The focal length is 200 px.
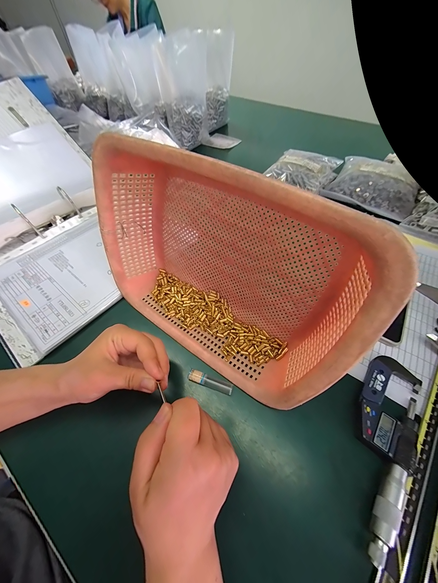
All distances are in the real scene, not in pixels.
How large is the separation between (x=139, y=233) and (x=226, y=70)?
719 mm

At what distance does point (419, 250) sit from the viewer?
0.361 metres

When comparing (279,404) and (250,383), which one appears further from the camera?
(250,383)

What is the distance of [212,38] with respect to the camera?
0.567 metres

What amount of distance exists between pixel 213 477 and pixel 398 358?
0.893ft

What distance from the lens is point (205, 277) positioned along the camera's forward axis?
0.289 m

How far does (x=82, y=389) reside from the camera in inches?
6.85

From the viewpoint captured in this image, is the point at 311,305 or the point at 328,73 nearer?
the point at 311,305

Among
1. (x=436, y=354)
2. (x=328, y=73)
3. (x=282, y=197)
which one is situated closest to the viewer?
(x=282, y=197)

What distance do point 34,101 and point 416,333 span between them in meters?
0.935

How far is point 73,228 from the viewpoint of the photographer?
1.339ft

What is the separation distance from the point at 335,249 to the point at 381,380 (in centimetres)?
17.9

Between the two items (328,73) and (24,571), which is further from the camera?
(328,73)

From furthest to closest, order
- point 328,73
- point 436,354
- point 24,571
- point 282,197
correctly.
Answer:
point 328,73
point 436,354
point 24,571
point 282,197

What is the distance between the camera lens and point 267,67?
1506 mm

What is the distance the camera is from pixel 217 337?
275 mm

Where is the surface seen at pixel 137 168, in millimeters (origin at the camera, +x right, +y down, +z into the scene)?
(-89, -136, 216)

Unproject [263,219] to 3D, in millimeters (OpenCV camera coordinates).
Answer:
(45, -72, 199)

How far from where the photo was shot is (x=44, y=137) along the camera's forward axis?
0.479m

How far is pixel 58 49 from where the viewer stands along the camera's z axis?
68.8 cm

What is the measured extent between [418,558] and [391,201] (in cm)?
52.3

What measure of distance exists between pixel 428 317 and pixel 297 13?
2025 mm

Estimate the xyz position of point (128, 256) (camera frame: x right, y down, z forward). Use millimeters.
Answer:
(-131, -50, 284)
